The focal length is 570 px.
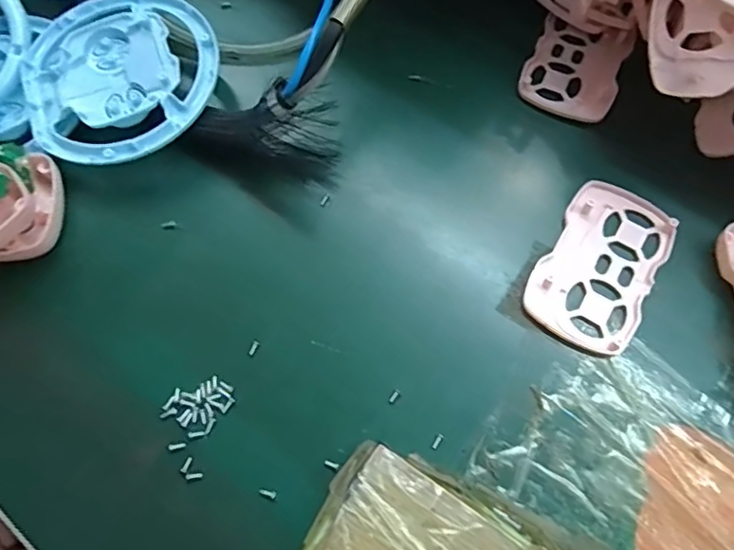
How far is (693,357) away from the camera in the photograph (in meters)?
0.268

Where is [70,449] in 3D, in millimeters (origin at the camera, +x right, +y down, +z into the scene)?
(-126, 74, 268)

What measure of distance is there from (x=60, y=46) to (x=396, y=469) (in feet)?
0.939

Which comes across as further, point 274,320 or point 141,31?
point 141,31

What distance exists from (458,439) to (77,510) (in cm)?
16.0

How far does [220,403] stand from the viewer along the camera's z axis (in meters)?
0.270

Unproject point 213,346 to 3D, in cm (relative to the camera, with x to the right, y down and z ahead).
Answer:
(-7.1, 3.3, 28.0)

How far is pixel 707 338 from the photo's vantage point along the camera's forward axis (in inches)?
10.68

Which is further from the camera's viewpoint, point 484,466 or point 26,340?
point 26,340

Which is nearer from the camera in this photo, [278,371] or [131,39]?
[278,371]

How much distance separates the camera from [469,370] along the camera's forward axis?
0.887 ft

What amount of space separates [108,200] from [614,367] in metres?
0.271

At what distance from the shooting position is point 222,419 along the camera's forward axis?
0.883ft

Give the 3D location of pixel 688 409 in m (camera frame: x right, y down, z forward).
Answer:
(0.149, 0.062, 0.260)

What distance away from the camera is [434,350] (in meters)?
0.275

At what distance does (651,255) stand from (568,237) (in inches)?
1.69

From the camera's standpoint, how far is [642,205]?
29.2 centimetres

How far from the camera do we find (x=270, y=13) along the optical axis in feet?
1.243

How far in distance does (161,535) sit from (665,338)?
0.790 feet

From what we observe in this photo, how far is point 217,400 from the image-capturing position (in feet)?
0.887

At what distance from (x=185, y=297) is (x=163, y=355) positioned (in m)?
0.029
